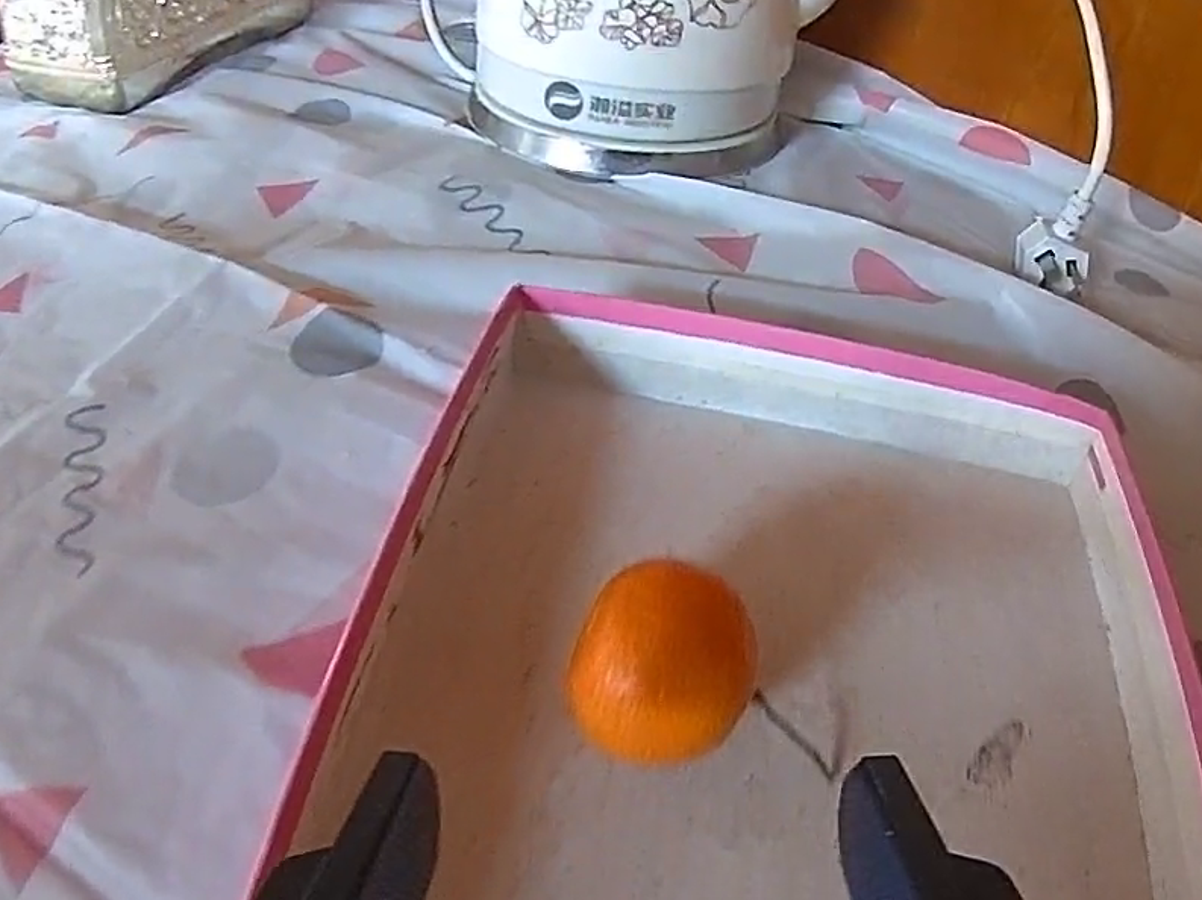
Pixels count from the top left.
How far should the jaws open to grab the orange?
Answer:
Roughly 37 millimeters
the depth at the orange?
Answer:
Roughly 167 millimeters
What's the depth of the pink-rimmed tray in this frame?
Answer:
Roughly 207 millimeters
